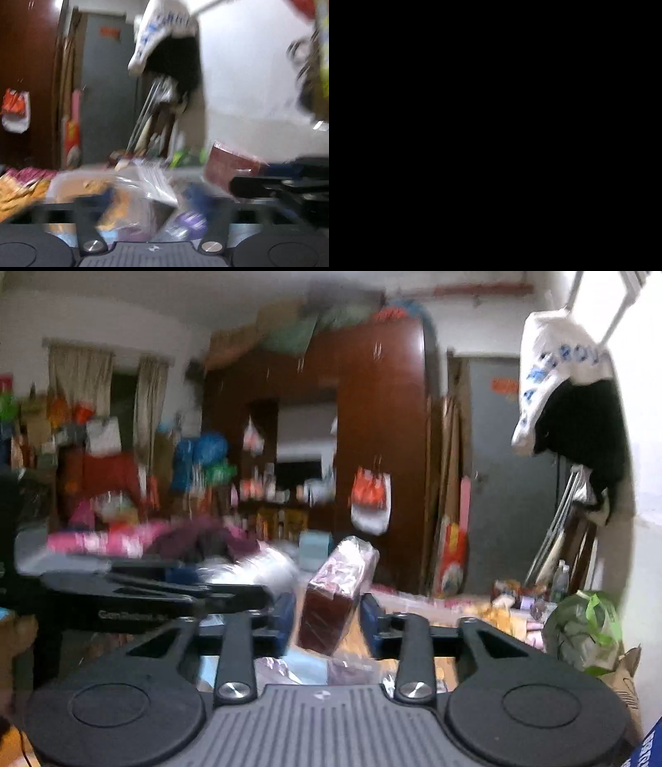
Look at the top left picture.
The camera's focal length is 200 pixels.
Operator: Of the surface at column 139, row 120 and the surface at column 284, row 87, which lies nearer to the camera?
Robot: The surface at column 284, row 87, I think.
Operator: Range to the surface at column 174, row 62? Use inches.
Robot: About 48.3 in.
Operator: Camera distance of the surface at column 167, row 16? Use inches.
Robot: I'd estimate 46.0 in.
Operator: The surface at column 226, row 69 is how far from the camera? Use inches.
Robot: The surface at column 226, row 69 sits about 43.1 in away.
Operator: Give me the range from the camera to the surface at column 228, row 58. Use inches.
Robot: Around 42.1 in.
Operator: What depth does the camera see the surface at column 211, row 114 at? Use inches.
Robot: It's about 48.7 in away.
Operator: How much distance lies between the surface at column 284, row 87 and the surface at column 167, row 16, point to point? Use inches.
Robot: 34.1 in
